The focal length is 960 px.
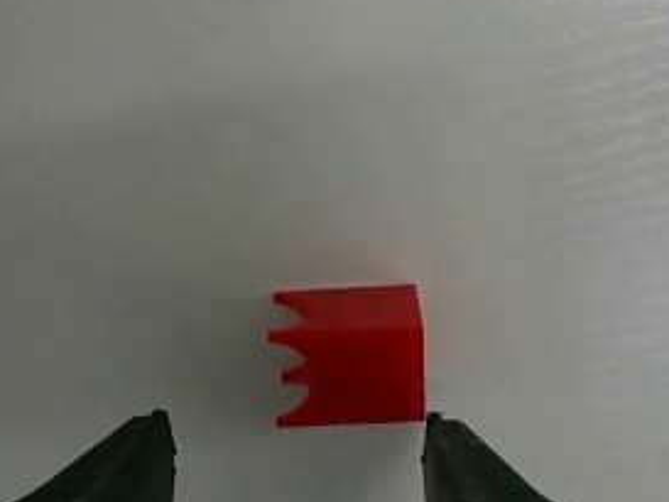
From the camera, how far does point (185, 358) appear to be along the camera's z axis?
15.6 cm

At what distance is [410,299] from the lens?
5.77 inches

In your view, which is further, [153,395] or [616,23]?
[153,395]

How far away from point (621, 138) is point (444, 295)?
35mm

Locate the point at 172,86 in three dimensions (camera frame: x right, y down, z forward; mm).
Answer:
(-23, -23, 141)

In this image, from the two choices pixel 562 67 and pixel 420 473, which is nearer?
pixel 562 67

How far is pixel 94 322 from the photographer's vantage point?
153 mm

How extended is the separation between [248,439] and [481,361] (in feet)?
0.135

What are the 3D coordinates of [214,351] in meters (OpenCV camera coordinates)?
(-0.019, 0.016, 0.155)

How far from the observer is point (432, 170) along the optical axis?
0.145 meters

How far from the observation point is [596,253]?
0.149 m

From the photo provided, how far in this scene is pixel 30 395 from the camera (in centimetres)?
15.8

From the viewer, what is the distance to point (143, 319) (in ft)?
0.503

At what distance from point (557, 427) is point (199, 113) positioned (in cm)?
7.8

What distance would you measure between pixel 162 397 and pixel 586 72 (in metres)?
0.084

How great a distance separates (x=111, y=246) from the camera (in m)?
0.149

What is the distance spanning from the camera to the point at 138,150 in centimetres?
14.4

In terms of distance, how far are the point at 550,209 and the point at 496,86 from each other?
21 millimetres

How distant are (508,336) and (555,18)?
0.050 metres

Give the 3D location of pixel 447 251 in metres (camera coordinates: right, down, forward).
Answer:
(0.017, 0.000, 0.149)
